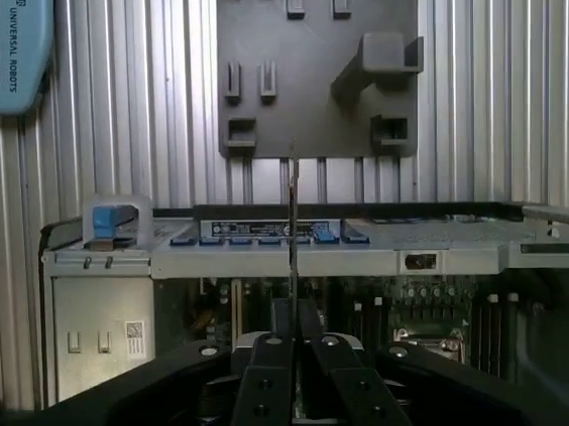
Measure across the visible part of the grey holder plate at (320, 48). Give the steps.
True size ≈ 19.9 cm
Opposite edges: (218, 50), (422, 50)
Size in the image = 422 - 218 = 204 px
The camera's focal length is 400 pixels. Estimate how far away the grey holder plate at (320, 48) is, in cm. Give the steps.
Distance from the camera = focal length × true size / size in the image = 400 × 19.9 / 204 = 39.0 cm
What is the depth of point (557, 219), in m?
0.321
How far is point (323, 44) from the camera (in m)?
0.407
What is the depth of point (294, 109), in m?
0.412
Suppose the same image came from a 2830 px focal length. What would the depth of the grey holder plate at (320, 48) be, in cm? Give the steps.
Distance from the camera = focal length × true size / size in the image = 2830 × 19.9 / 204 = 276.1 cm
